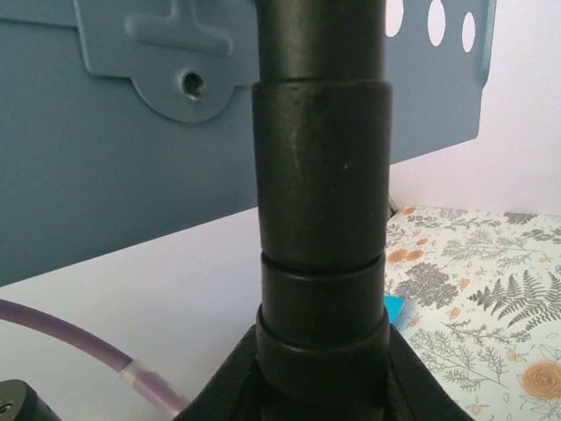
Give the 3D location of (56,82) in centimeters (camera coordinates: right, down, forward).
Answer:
(-3.5, -2.0, 6.3)

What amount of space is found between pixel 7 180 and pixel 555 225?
649mm

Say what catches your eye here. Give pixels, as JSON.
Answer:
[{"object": "translucent purple cable", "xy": [41, 323]}]

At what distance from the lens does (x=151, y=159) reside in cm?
7.5

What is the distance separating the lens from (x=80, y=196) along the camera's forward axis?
68 mm

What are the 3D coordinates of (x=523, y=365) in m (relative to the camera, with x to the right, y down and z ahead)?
(0.269, 0.171, 0.387)

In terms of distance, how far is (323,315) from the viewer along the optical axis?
0.06 metres

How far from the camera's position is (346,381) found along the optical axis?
0.07 metres

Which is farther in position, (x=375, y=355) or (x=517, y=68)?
(x=517, y=68)

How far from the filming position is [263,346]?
0.07 m

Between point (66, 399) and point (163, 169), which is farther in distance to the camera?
point (66, 399)

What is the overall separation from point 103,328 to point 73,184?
0.72 meters

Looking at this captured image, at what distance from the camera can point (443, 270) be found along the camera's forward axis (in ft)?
1.95

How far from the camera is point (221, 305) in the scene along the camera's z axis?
2.530 feet

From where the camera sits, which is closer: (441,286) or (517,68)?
(517,68)

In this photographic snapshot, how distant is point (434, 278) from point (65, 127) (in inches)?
24.12

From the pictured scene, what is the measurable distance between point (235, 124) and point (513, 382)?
0.44m

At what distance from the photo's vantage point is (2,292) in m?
0.64
